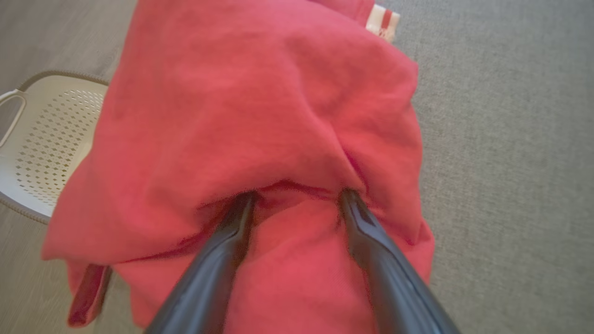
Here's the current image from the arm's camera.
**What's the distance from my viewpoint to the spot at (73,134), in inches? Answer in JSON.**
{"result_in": 17.7}

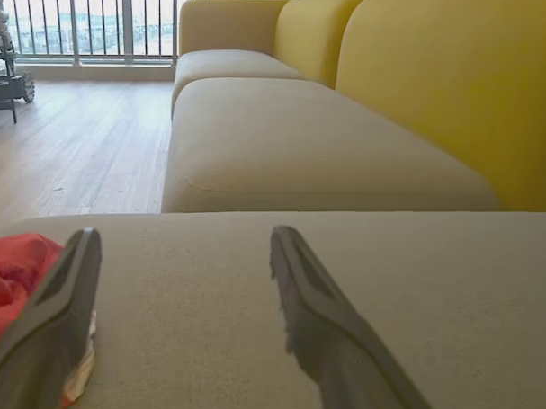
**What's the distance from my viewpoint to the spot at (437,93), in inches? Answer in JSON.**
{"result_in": 42.6}

